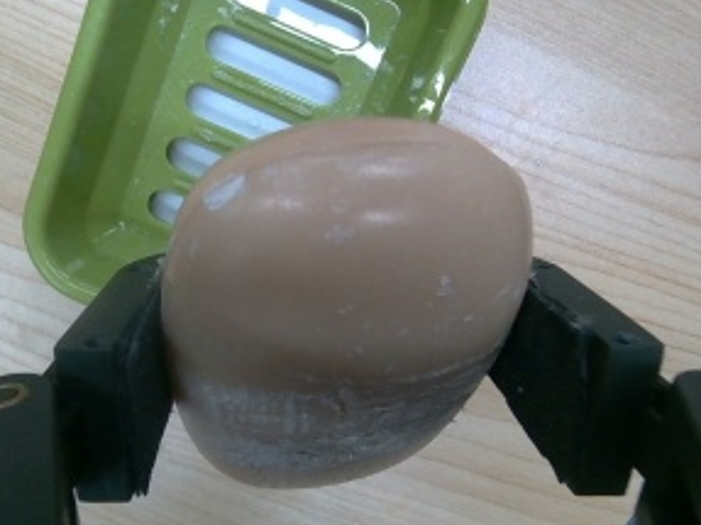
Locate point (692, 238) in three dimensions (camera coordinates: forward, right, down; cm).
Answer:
(18.7, 11.3, -0.8)

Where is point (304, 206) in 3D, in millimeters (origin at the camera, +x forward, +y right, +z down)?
(69, -6, -7)

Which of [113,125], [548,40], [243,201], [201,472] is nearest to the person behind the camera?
[243,201]

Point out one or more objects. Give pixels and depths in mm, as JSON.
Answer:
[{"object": "green slotted soap dish", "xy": [191, 91], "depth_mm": 157}]

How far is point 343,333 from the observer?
75mm

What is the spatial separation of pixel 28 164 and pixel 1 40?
0.126ft

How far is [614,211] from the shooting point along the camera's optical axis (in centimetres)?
18.4

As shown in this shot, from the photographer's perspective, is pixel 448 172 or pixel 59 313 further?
pixel 59 313

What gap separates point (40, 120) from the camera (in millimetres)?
162

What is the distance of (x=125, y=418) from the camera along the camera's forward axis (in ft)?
0.221

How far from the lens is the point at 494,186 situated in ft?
0.257

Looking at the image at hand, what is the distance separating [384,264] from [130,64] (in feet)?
0.364

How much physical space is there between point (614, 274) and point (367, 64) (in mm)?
109

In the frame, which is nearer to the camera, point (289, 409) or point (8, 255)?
point (289, 409)

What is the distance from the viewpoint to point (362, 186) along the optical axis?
7.0 centimetres

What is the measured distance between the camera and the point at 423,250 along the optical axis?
0.073 m

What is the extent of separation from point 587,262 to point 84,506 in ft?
0.678

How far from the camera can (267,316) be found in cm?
7.3
